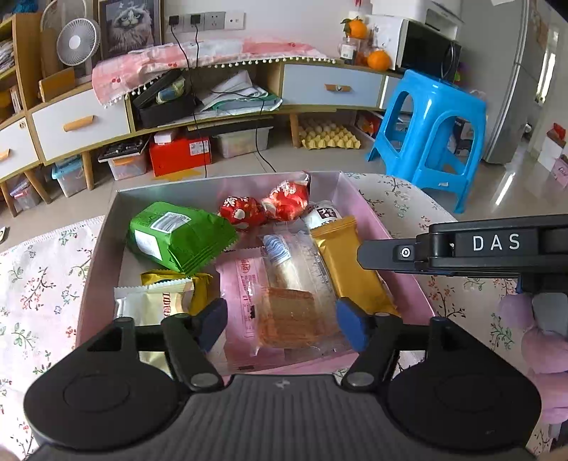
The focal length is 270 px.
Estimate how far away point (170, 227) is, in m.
0.180
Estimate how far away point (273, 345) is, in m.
0.142
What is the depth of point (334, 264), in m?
0.204
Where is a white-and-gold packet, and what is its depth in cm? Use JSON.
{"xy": [153, 305], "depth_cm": 15.5}
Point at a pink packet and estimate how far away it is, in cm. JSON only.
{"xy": [238, 284], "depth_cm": 18.7}
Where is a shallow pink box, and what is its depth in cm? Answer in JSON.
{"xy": [103, 248], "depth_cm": 18.6}
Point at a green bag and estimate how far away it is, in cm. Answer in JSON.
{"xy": [178, 237], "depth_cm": 17.6}
